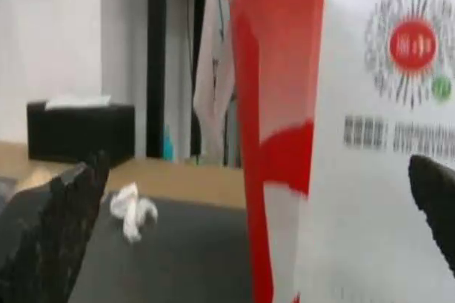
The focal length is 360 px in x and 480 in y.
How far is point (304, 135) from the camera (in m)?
0.20
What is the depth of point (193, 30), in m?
1.50
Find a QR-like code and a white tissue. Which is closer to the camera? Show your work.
QR-like code: at (364, 132), depth: about 19.2 cm
White tissue: at (130, 208), depth: about 49.8 cm
Depths: 19.2 < 49.8
Closer: QR-like code
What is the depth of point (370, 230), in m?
0.19
